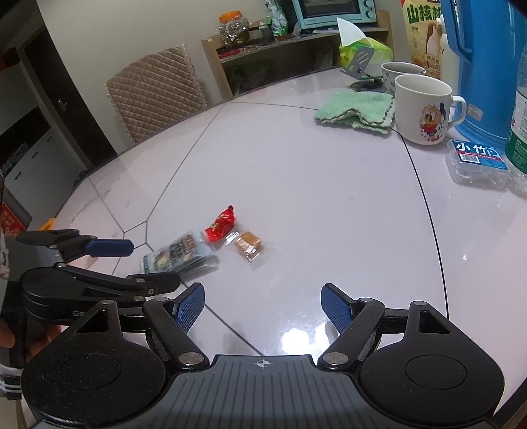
3D distance between the brown candy near column 247, row 246 and the quilted chair near column 155, row 92:
108 centimeters
farther item, the pack vs the quilted chair:
the quilted chair
distance from camera to the brown candy near column 247, row 246:
24 centimeters
measured distance the pack near column 184, row 252 to the red candy near column 221, row 226:
5 centimeters
